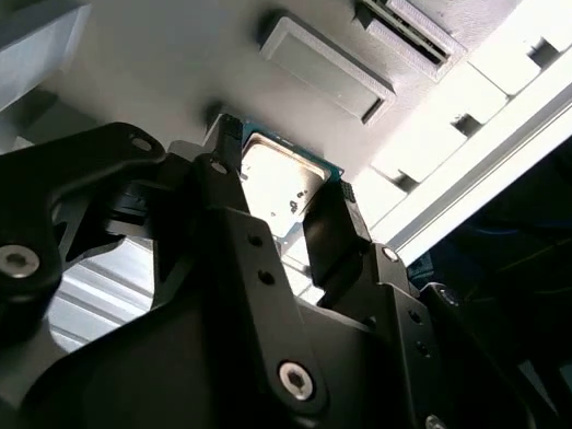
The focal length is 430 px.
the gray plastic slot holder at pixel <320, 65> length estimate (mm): 56
